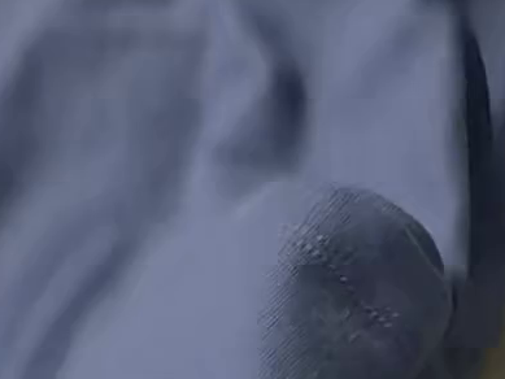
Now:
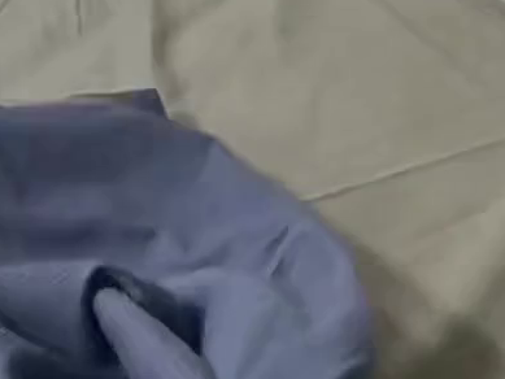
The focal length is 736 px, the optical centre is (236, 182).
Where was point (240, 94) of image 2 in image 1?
out of view
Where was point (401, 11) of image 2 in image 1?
out of view
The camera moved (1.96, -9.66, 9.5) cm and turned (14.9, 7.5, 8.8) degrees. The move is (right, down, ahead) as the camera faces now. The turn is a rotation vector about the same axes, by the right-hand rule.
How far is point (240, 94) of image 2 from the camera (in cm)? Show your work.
Match in image 1: out of view, so can't triangulate
Estimated depth ≈ 33.1 cm
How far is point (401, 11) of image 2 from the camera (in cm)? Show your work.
Match in image 1: out of view, so can't triangulate
Estimated depth ≈ 36.8 cm
